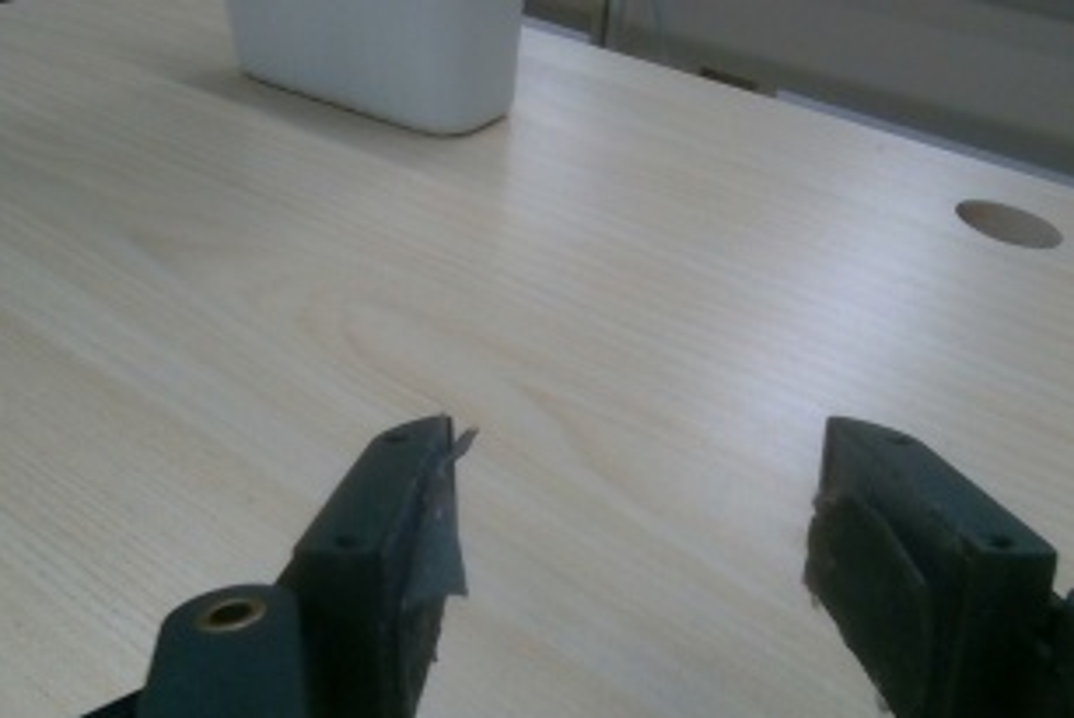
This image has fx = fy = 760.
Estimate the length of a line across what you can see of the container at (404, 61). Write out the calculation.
Actual size ≈ 14.2 cm
Opposite edges: (243, 66), (516, 66)
Size in the image = 516 − 243 = 273 px
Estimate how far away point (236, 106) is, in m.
0.367
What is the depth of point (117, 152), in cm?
31.7
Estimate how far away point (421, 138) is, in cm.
36.0
